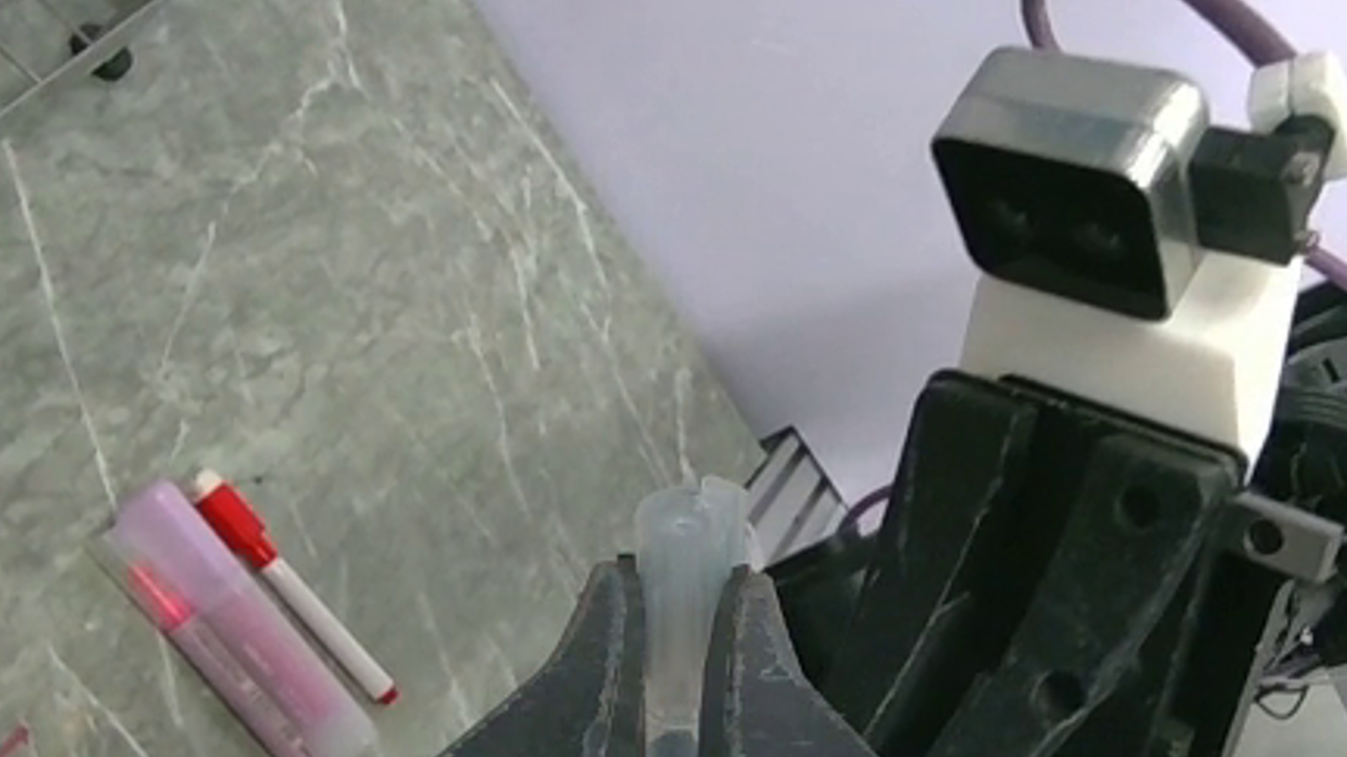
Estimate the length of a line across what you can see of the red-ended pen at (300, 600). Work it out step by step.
Real size ≈ 11.2 cm
Edges: (196, 475), (388, 705)
Size in pixels = √((388 − 196)² + (705 − 475)²) = 300 px
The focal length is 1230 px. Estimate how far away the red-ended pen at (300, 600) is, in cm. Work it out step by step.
Distance = focal length × real size ÷ size in pixels = 1230 × 11.2 ÷ 300 = 45.9 cm
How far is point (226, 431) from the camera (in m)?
0.473
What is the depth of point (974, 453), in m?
0.213
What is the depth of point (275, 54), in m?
0.606
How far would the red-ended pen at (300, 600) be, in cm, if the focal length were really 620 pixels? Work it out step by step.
Distance = focal length × real size ÷ size in pixels = 620 × 11.2 ÷ 300 = 23.1 cm
